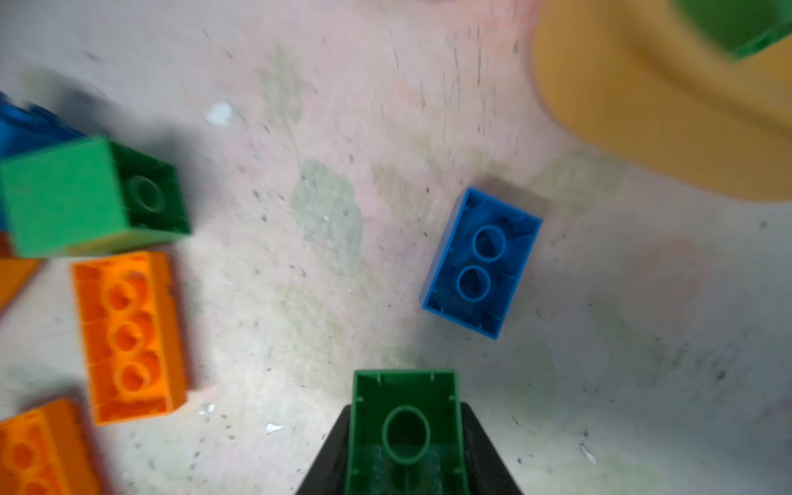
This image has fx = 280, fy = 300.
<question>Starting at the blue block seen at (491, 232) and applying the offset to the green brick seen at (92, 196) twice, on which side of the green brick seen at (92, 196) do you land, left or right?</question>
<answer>left</answer>
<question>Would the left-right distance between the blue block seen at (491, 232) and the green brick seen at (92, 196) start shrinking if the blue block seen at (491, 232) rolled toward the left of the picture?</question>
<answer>yes</answer>
